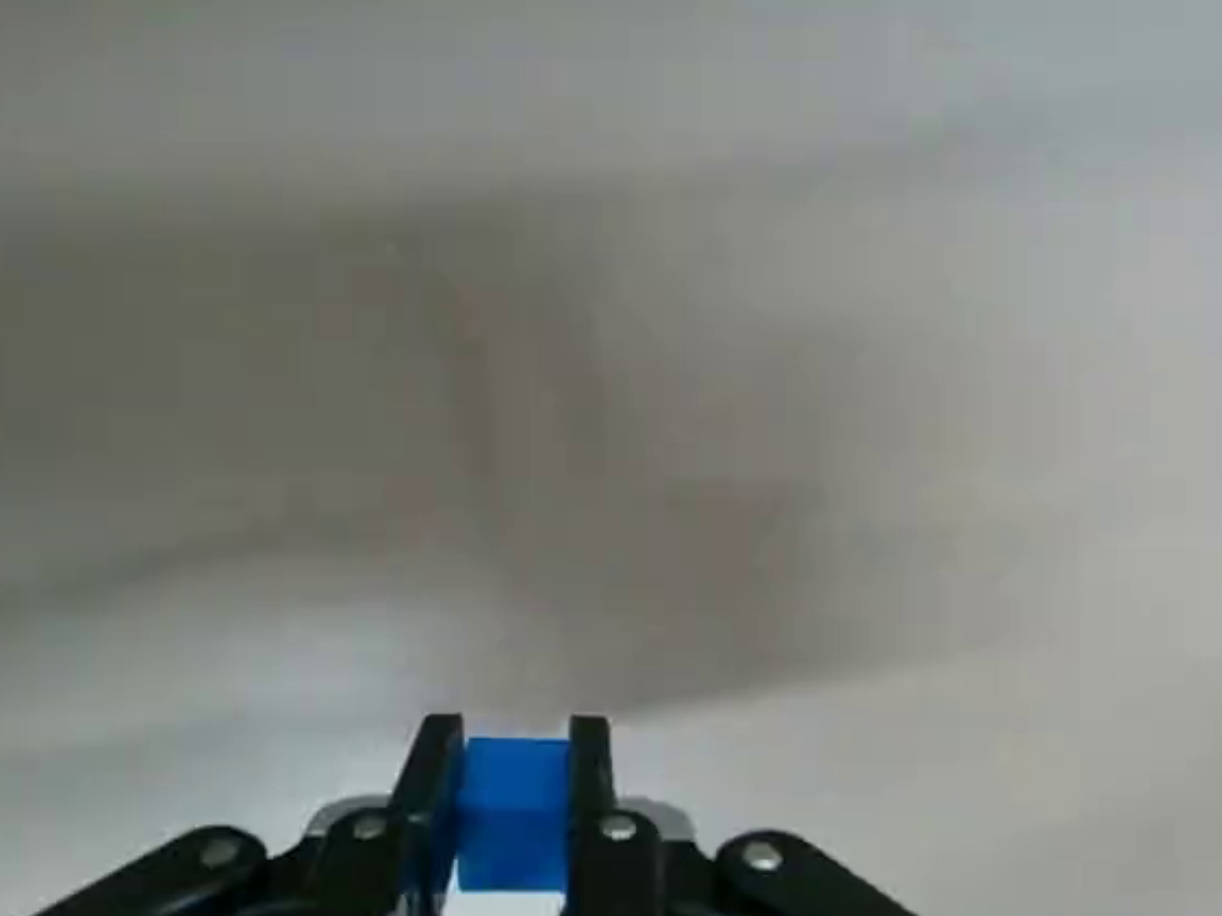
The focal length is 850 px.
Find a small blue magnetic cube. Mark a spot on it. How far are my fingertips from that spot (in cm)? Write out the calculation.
Where the fingertips would meet: at (519, 763), depth: about 15.6 cm
Small blue magnetic cube: at (513, 793), depth: about 13.3 cm
Ahead = object depth - fingertip depth = 13.3 - 15.6 = -2.3 cm
Right of the fingertips: about 0.0 cm
Down from the fingertips: about -0.3 cm
Total distance = sqrt(ahead^2 + right^2 + down^2) = sqrt((-2.3)^2 + 0.0^2 + (-0.3)^2) = 2.3 cm
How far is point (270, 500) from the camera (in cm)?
19.9
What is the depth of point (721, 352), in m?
0.20
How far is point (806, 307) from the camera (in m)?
0.20
